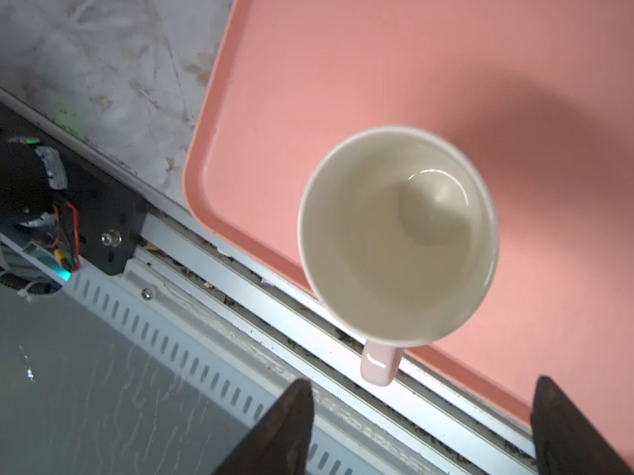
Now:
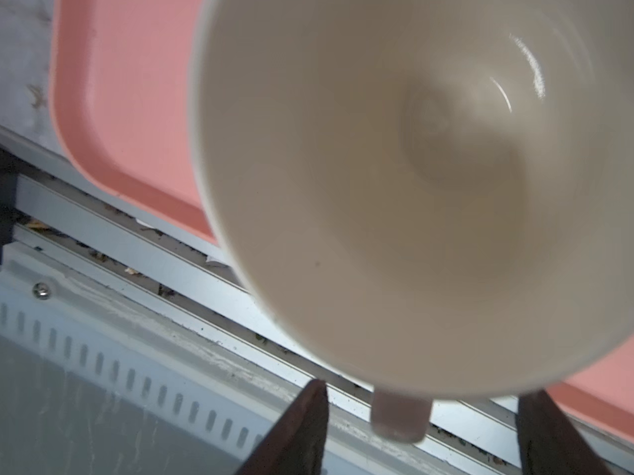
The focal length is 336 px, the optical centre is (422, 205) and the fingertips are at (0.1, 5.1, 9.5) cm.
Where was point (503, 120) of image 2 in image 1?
[465, 203]
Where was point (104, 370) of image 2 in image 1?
[176, 357]
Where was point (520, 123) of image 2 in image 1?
[474, 206]
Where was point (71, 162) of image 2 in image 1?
[186, 207]
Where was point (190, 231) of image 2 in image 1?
[255, 259]
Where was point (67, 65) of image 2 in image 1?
[196, 149]
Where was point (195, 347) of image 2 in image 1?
[245, 345]
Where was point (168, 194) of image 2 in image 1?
[243, 233]
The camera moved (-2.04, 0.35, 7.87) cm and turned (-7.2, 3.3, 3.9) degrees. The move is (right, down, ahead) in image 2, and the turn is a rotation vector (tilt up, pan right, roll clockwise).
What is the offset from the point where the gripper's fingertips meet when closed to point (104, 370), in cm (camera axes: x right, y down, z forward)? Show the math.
In image 1: (176, 357)
Lens distortion: small
With the camera's turn undone = (176, 357) rotated by (7.2, -3.3, -3.9) degrees = (168, 330)
Shift in x = 168 − 104 = 64 px
Pixels from centre = 168 − 422 = -254 px
Depth = (focal length × move right − pixels from centre × move ahead) / shift = (336 × (-2.04) − (-254) × 7.87) / 64 = (-685.44 − (-1998.98)) / 64 = 1313.54 / 64 = 20.5 cm
Right of the camera ≈ -19.4 cm
Down from the camera ≈ 9.5 cm
Offset = (right, down, depth) − fingertips = (-19.4, 9.5, 20.5) − (0.1, 5.1, 9.5) = (-19.5, 4.4, 11.0) cm
Would closing now pinch that exact spot? no
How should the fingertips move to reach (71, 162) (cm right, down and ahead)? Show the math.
In image 1: (186, 207)
Lens distortion: small
With the camera's turn undone = (186, 207) rotated by (7.2, -3.3, -3.9) degrees = (154, 181)
Shift in x = 154 − 71 = 83 px
Pixels from centre = 154 − 422 = -268 px
Depth = (focal length × move right − pixels from centre × move ahead) / shift = (336 × (-2.04) − (-268) × 7.87) / 83 = (-685.44 − (-2109.16)) / 83 = 1423.72 / 83 = 17.2 cm
Right of the camera ≈ -18.0 cm
Down from the camera ≈ -2.0 cm
Offset = (right, down, depth) − fingertips = (-18.0, -2.0, 17.2) − (0.1, 5.1, 9.5) = (-18.1, -7.1, 7.7) cm
Would closing now pinch that exact spot? no
